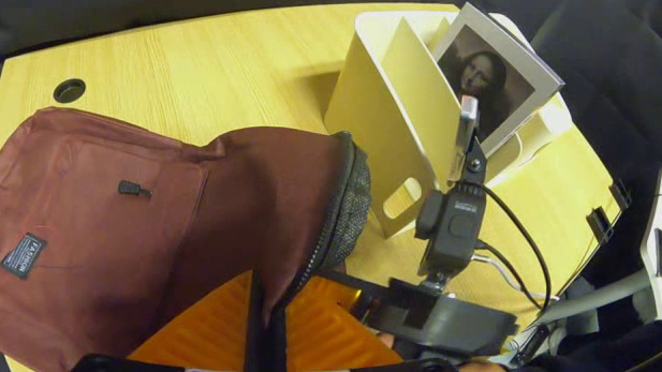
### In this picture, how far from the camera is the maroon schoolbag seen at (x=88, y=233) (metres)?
It's 0.275m away.

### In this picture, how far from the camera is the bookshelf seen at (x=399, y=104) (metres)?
It's 0.348m away.

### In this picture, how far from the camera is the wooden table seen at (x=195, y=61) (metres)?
It's 0.495m away.

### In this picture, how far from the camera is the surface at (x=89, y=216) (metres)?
It's 0.281m away.

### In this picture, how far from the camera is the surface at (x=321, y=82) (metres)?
It's 0.552m away.

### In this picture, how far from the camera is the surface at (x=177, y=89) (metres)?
It's 0.462m away.

